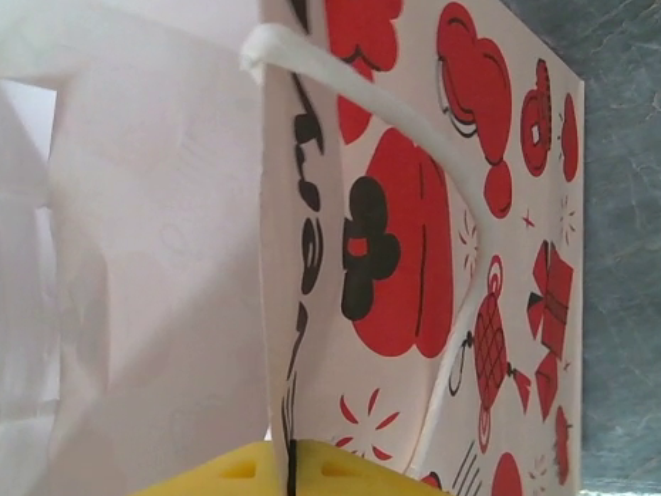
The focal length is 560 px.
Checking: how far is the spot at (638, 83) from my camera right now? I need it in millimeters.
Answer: 292
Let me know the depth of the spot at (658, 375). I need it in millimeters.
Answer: 292
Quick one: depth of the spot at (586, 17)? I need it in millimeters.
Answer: 302
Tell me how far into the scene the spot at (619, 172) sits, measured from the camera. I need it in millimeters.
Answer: 297
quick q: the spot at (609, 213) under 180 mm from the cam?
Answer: Nope
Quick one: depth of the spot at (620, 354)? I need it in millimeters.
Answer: 300
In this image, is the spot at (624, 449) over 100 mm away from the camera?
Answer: Yep
